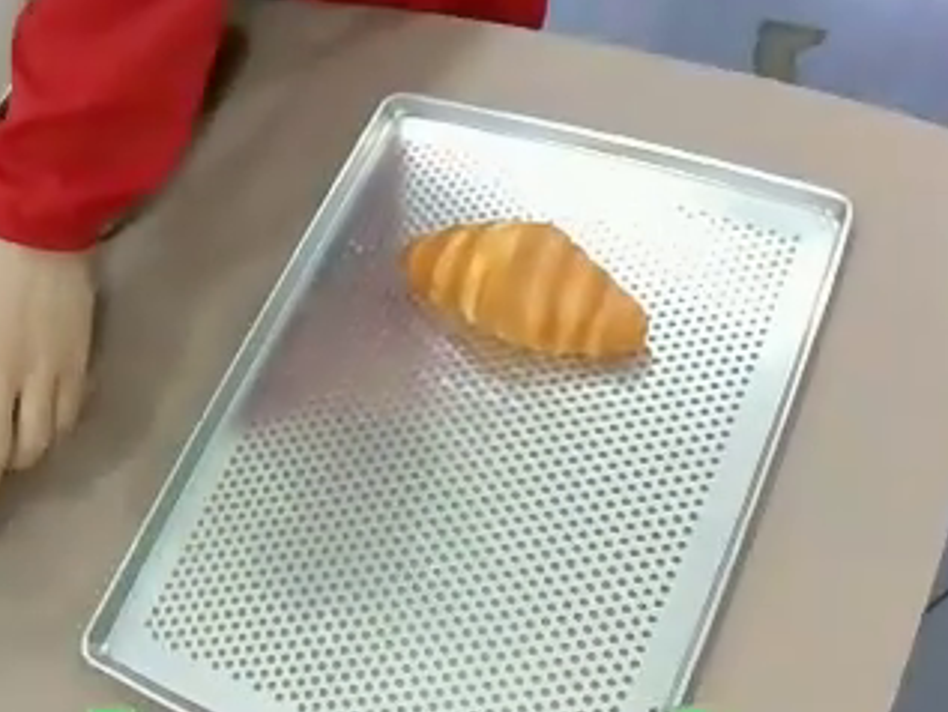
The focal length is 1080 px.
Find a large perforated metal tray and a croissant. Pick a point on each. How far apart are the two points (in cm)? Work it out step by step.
Large perforated metal tray: at (432, 557), depth ≈ 56.2 cm
Croissant: at (524, 285), depth ≈ 56.5 cm
Difference in the image plane ≈ 15.1 cm
Depth difference = 56.5 − 56.2 = 0.3 cm
Distance = √(difference in the image plane² + depth difference²) = √(15.1² + 0.3²) = 15.1 cm
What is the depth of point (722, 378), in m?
0.56
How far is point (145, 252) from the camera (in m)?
0.70
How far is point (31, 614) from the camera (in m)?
0.61
